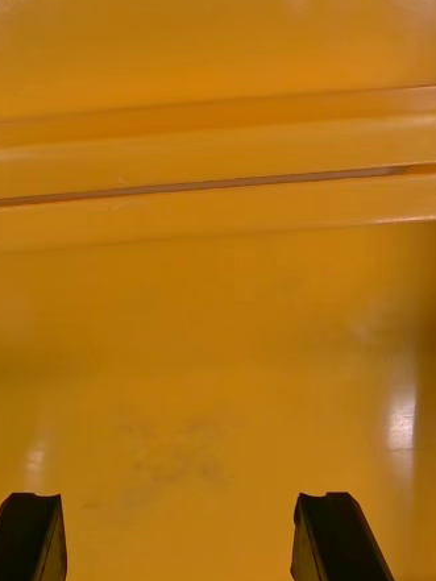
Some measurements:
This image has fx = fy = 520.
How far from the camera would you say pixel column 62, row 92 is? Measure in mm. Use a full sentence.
Pixel column 62, row 92 sits 199 millimetres from the camera.
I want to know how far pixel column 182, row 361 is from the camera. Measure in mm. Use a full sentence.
The picture puts pixel column 182, row 361 at a depth of 250 millimetres.
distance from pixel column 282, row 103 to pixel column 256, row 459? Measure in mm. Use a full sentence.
The real-world distance between pixel column 282, row 103 and pixel column 256, row 459 is approximately 176 millimetres.
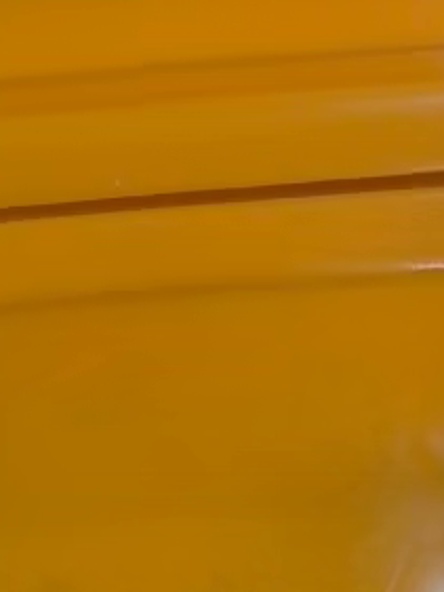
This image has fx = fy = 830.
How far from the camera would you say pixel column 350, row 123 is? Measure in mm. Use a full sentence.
Pixel column 350, row 123 sits 150 millimetres from the camera.
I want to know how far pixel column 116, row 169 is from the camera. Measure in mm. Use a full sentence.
The picture puts pixel column 116, row 169 at a depth of 146 millimetres.
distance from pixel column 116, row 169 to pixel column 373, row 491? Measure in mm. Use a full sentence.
The real-world distance between pixel column 116, row 169 and pixel column 373, row 491 is approximately 140 millimetres.
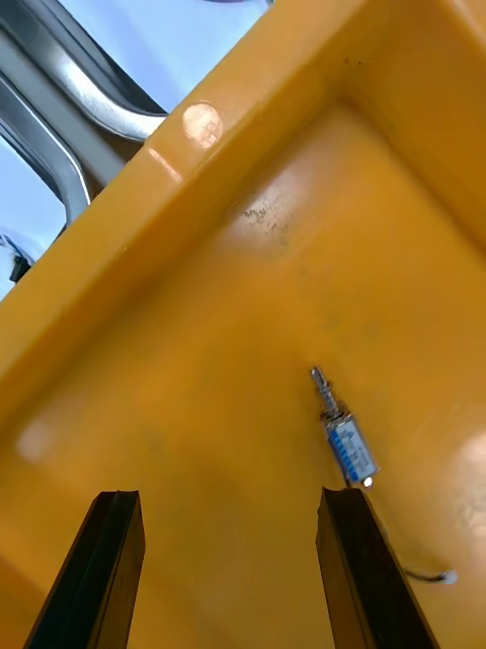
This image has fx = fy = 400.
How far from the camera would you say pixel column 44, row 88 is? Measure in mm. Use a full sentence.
Pixel column 44, row 88 sits 163 millimetres from the camera.
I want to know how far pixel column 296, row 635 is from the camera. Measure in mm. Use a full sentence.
The picture puts pixel column 296, row 635 at a depth of 201 millimetres.
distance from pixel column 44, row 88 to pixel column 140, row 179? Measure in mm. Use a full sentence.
The real-world distance between pixel column 44, row 88 and pixel column 140, row 179 is approximately 94 millimetres.
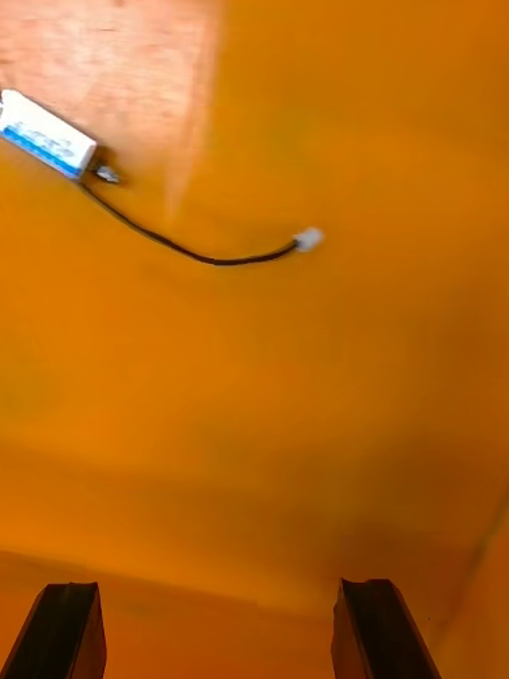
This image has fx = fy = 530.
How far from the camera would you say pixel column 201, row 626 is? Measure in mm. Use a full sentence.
Pixel column 201, row 626 sits 212 millimetres from the camera.
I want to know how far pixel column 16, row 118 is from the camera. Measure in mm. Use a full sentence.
The picture puts pixel column 16, row 118 at a depth of 152 millimetres.
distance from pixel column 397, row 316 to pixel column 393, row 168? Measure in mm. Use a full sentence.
The real-world distance between pixel column 397, row 316 and pixel column 393, row 168 is approximately 50 millimetres.
